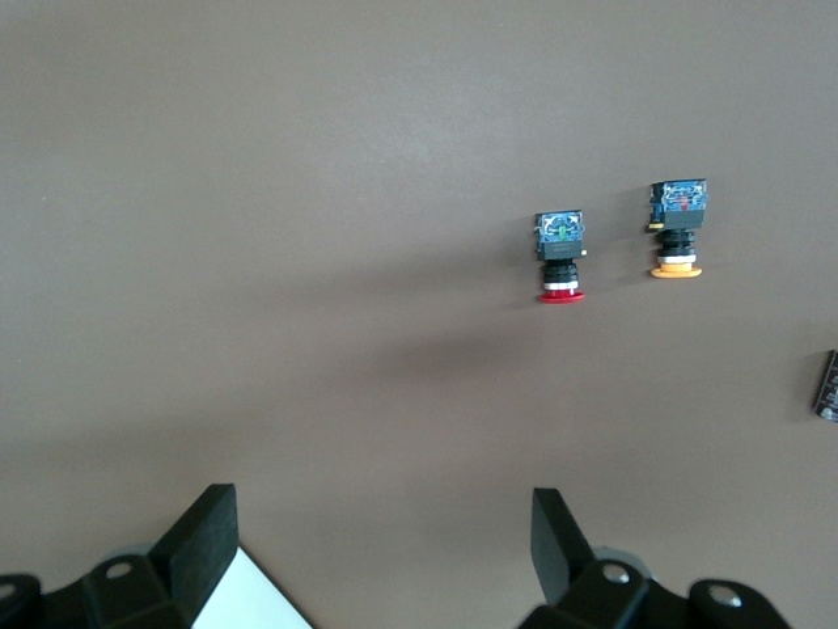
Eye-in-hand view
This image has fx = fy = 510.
[request] In a straight line, is the red-capped button at (559, 258) within 30 inches of where the gripper's fingertips are?
[reply] yes
[request] If the gripper wants to steer clear of the yellow-capped button at (677, 235), which way should it move laterally?
[reply] left
